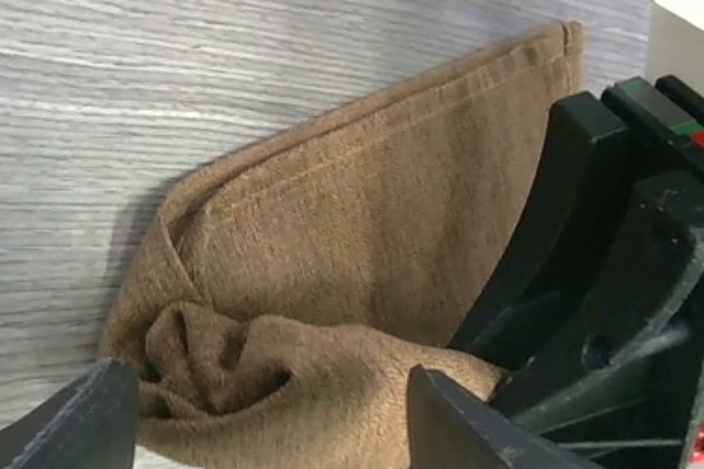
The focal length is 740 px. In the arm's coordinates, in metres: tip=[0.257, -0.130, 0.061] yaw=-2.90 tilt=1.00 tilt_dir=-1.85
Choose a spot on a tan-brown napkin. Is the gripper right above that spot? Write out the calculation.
Tan-brown napkin: at (312, 266)
Spot straight below the gripper: (185, 362)
Offset right in the image ≈ 0.050 m
Offset up in the image ≈ 0.022 m
Image right, in the arm's axes = (cos(yaw), sin(yaw)) = (cos(-2.90), sin(-2.90)) = (-0.971, -0.239)
Image up, in the arm's axes = (-sin(yaw), cos(yaw)) = (0.239, -0.971)
Move = offset right × image right + offset up × image up = 0.050 × (-0.971, -0.239) + 0.022 × (0.239, -0.971) = (-0.043, -0.033) m
Goal = tip + move = (0.257, -0.130) + (-0.043, -0.033) = (0.214, -0.163) m
Distance to move = √((-0.043)² + (-0.033)²) = 0.054 m
Lined up (within 0.02 m)? 0.054 ≥ 0.02, so no
